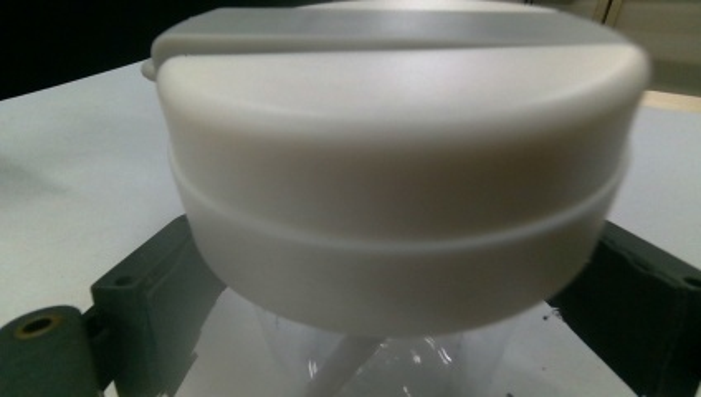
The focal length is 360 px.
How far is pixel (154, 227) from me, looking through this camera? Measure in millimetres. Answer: 202
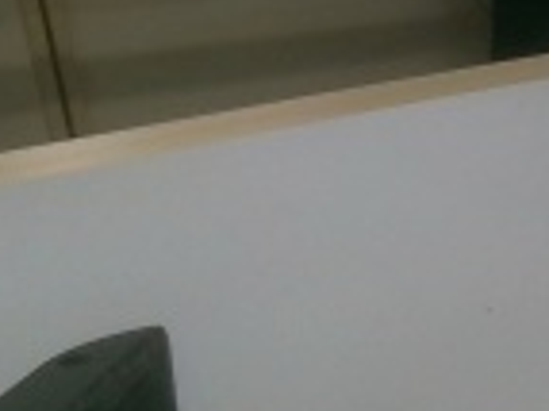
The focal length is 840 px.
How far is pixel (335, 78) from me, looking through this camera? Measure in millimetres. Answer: 1751
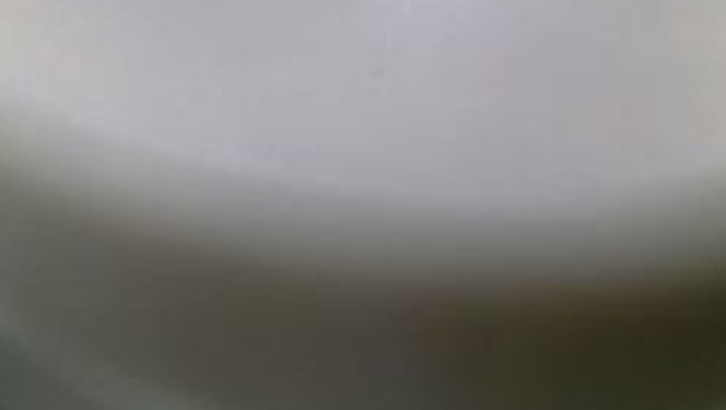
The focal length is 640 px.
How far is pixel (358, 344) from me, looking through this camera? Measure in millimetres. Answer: 56
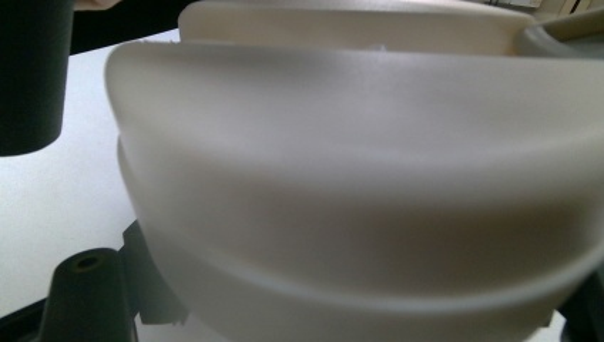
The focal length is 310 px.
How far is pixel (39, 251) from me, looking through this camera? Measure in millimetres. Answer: 151
